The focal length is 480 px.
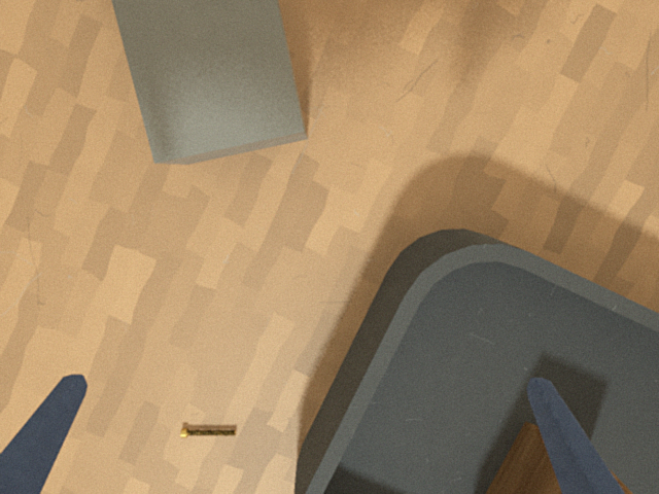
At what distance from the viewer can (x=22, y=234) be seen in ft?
0.724

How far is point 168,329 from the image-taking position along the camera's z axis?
0.751 feet

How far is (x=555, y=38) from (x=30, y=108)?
0.765 ft

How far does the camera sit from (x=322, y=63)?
0.691ft

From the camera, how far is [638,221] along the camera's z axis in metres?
0.224

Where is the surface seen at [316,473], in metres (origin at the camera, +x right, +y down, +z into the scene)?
(-0.005, 0.090, 0.191)

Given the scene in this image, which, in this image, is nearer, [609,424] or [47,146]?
[47,146]

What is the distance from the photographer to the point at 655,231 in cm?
22.5

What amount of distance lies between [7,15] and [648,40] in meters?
0.278

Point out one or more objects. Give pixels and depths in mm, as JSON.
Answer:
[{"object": "tray", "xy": [482, 373], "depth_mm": 232}, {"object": "bolt", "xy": [206, 432], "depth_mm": 234}]

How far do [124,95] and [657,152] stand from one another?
0.242 meters

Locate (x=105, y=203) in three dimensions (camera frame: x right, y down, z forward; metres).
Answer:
(-0.102, -0.020, 0.219)

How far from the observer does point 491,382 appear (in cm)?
23.2

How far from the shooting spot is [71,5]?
20.5 centimetres

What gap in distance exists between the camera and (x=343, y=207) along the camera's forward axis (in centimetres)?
22.1

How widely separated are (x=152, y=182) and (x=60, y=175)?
0.136ft

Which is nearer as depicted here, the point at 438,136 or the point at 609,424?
the point at 438,136
